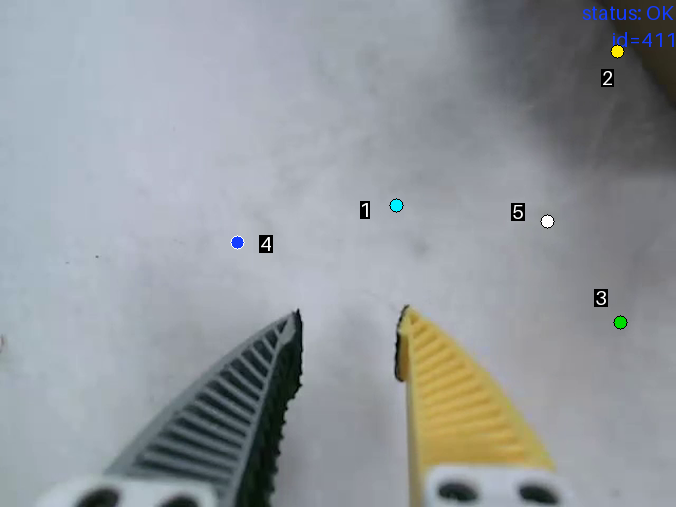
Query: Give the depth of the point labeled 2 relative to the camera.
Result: 17.3 centimetres
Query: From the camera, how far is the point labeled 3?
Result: 15.4 centimetres
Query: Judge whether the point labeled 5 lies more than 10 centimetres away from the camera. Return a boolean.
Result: true
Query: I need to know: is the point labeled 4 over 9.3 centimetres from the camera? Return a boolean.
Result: true
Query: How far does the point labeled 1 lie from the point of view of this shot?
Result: 19.1 centimetres
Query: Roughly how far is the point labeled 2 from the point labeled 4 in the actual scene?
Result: 16.9 centimetres
